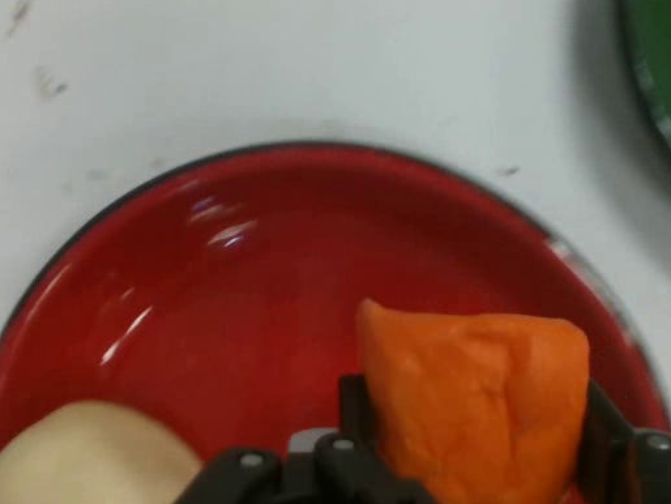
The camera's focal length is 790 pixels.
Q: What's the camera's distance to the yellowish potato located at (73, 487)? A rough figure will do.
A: About 24 cm
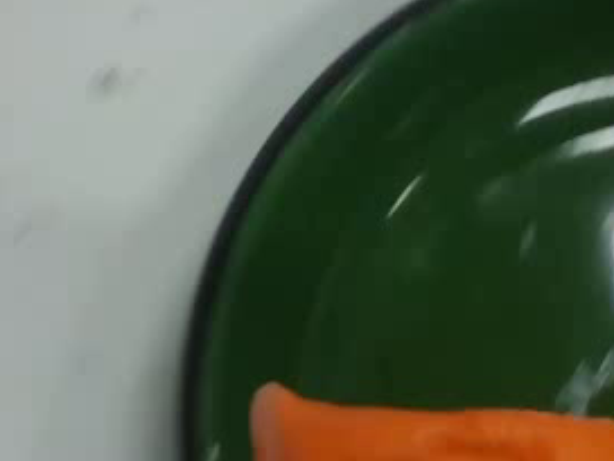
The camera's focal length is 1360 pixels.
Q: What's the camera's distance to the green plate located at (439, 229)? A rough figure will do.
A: About 31 cm
